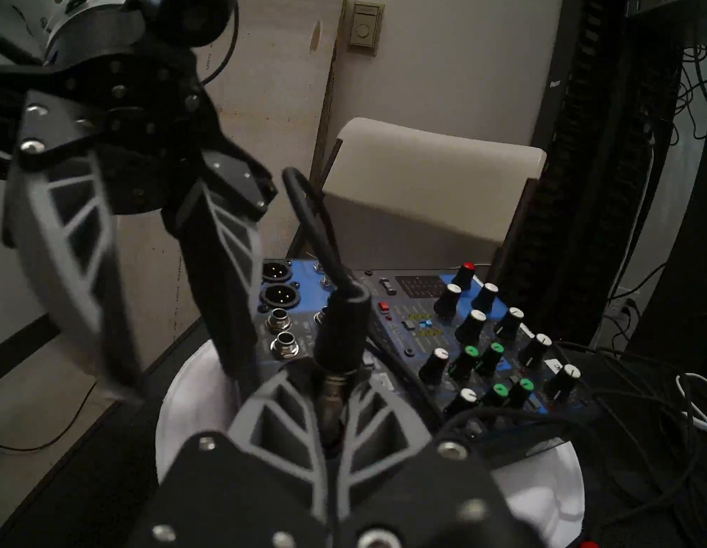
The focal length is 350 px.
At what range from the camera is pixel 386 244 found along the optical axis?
44.59 inches

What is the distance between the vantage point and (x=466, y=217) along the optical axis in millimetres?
739

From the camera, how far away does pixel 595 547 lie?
5.30 inches

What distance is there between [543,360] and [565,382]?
0.021m

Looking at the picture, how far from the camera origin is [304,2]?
32.51 inches

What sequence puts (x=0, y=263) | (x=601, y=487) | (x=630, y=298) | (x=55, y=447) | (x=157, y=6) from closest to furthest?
(x=157, y=6)
(x=601, y=487)
(x=55, y=447)
(x=0, y=263)
(x=630, y=298)

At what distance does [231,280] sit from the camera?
115 millimetres

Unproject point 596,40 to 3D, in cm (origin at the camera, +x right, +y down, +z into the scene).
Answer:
(63.0, -59.7, 76.1)

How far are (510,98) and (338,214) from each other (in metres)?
0.605

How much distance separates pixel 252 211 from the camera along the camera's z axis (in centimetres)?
15.2

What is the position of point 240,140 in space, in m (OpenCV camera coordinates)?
(-0.298, -0.360, 0.888)

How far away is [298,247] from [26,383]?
968mm

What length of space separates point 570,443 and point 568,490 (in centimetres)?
3.6

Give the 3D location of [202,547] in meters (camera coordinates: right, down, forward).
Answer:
(-0.024, 0.044, 0.047)

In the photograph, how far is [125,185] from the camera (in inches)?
5.62

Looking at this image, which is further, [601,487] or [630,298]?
[630,298]

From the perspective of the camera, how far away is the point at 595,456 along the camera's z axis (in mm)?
203

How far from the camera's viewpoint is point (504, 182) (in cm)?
68.9

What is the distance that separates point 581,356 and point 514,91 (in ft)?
2.946

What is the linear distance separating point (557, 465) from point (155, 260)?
1.058 metres

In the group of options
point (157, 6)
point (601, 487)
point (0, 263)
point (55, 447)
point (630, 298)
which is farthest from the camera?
point (630, 298)

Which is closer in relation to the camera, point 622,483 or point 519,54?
point 622,483

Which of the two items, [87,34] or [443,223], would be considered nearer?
[87,34]
